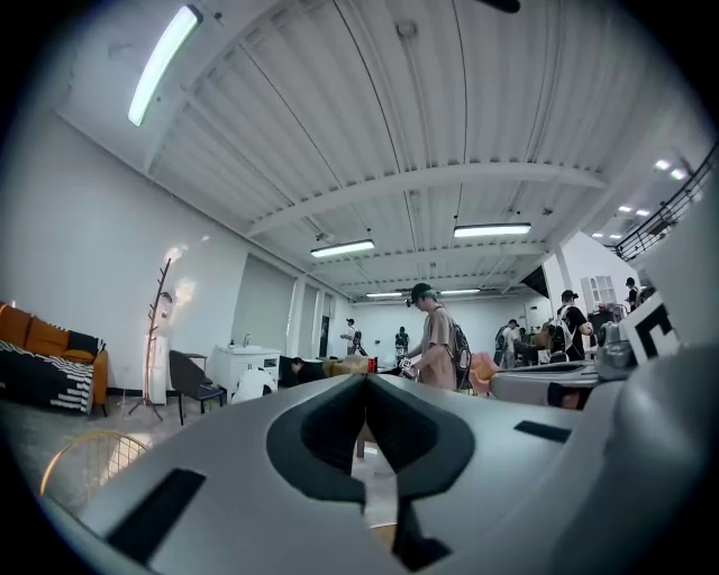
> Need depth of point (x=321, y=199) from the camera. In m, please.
Looks like 2.043m.
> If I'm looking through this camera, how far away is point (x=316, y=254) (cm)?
I'd say 300.0cm.
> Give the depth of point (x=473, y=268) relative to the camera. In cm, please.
Maybe 377.7cm.
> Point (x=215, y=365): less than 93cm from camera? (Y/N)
N
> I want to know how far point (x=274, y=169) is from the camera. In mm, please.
Estimated at 1627mm.
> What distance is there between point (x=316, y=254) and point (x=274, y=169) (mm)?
Looks like 1591mm.
